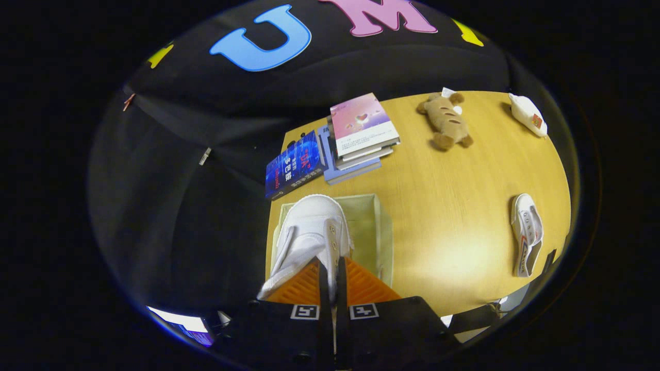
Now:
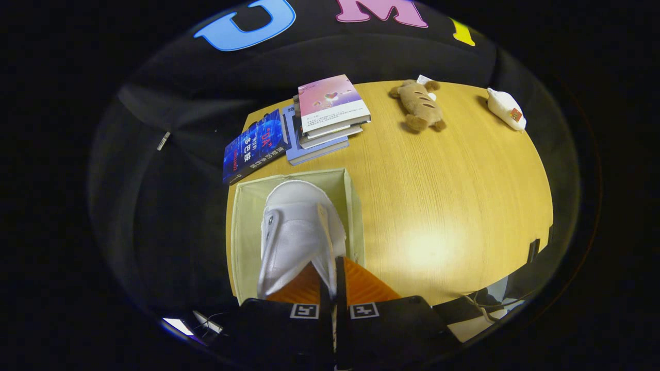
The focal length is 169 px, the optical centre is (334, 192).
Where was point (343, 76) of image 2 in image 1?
[371, 95]
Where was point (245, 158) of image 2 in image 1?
[286, 178]
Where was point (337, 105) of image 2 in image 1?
[368, 128]
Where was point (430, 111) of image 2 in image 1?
[456, 127]
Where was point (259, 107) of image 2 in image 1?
[295, 126]
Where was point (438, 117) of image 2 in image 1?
[464, 133]
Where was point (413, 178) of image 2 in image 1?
[442, 195]
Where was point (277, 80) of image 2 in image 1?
[309, 99]
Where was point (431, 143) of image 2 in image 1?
[459, 160]
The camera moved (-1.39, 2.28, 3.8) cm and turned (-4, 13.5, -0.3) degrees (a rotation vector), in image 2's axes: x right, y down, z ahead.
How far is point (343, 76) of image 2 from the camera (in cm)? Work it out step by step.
In image 1: (371, 95)
Lens distortion: too large to triangulate
Depth by eye ≈ 40.7 cm
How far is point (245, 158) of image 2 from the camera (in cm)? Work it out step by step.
In image 1: (286, 178)
Lens distortion: too large to triangulate
Depth by eye ≈ 42.9 cm
